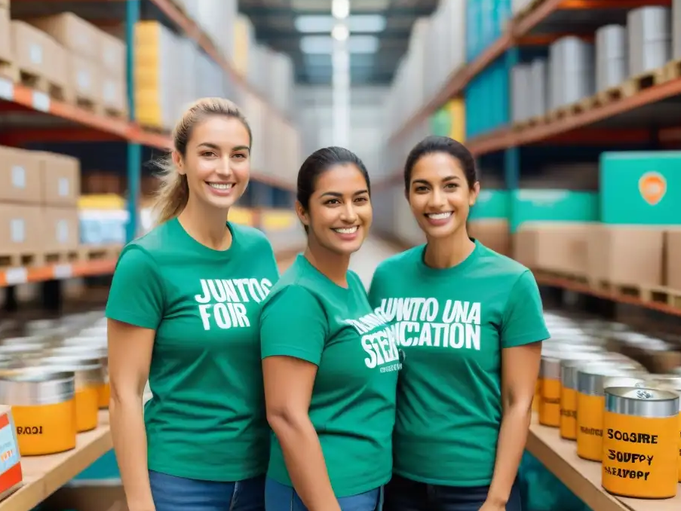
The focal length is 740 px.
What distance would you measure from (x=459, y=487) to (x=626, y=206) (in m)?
1.96

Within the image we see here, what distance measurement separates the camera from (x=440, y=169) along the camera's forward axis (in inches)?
79.1

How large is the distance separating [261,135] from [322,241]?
6.99 metres

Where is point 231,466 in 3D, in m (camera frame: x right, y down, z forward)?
(-0.27, 0.53, 1.86)

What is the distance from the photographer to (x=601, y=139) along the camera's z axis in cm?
536

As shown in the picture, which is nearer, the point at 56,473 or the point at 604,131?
the point at 56,473

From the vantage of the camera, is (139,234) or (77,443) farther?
(139,234)

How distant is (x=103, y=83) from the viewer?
4.24 metres

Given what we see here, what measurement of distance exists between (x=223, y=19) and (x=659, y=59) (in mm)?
4669

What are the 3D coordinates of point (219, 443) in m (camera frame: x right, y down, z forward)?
(-0.30, 0.47, 1.85)

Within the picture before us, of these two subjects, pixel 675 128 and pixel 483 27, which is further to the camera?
pixel 483 27

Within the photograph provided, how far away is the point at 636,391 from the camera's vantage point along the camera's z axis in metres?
1.96

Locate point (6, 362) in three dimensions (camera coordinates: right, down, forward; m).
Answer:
(-1.18, 0.38, 2.60)

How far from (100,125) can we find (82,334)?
1.27 m

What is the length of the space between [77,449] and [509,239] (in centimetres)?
365

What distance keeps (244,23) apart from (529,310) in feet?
23.7

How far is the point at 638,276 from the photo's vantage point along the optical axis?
326cm

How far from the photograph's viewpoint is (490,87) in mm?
6019

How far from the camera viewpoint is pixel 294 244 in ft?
34.3

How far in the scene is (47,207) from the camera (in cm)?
365

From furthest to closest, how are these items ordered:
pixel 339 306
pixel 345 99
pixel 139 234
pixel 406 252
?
pixel 345 99, pixel 139 234, pixel 406 252, pixel 339 306

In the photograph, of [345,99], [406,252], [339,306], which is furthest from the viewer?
[345,99]

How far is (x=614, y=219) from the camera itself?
11.3 feet
